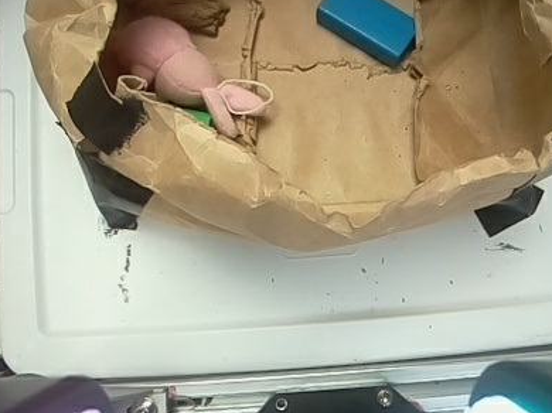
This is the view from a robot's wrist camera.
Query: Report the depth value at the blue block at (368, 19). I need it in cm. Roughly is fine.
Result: 30 cm
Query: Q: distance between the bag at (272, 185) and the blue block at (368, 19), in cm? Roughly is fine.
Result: 18 cm
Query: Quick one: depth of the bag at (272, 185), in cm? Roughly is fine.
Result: 17 cm
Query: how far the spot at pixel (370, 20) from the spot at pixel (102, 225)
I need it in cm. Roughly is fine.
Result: 21 cm
